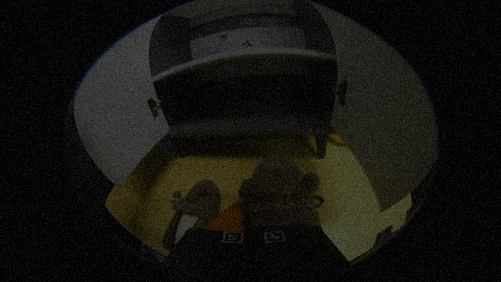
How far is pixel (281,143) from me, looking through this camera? 0.453 metres
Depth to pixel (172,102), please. 0.334 metres
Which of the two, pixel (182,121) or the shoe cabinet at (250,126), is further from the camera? pixel (182,121)
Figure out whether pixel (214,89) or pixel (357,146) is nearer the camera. pixel (357,146)
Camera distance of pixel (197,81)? 0.464 metres
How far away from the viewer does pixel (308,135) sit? 0.473 metres
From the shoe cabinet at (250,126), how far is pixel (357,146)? 0.247 metres
